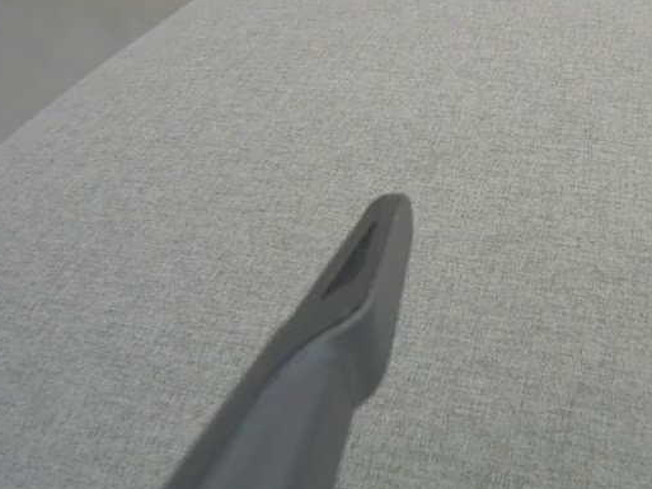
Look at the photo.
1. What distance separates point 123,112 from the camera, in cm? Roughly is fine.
34 centimetres.
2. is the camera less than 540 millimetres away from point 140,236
Yes.
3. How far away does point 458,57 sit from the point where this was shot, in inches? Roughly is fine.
It's roughly 12 inches from the lens.
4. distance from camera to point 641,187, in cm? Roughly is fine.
About 23 centimetres from the camera.
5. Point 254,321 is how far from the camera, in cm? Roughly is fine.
I'd estimate 23 centimetres.
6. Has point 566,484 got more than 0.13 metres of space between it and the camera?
Yes.
